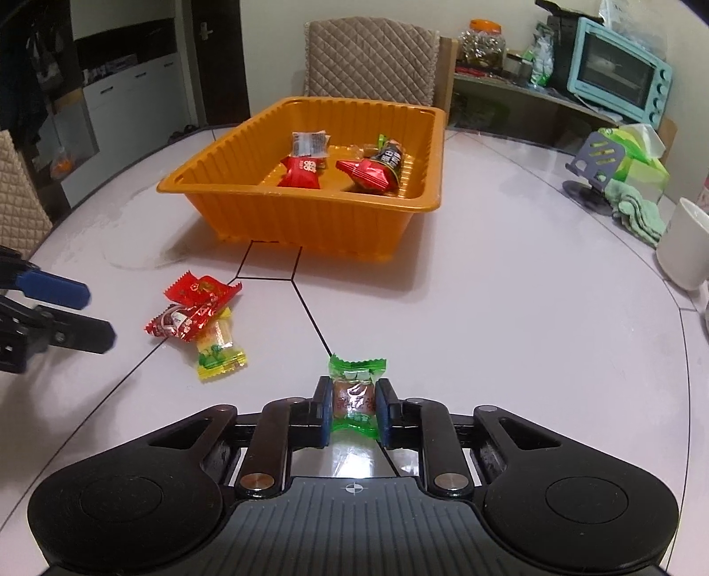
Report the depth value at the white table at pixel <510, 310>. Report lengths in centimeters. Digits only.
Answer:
22.4
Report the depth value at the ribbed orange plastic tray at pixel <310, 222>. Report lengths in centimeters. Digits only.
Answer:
23.1
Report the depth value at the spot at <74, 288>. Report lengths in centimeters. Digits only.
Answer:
15.9
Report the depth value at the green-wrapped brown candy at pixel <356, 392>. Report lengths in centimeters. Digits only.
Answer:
13.7
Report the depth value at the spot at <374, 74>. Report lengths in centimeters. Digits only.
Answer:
87.5
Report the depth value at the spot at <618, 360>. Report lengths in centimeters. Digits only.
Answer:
19.0
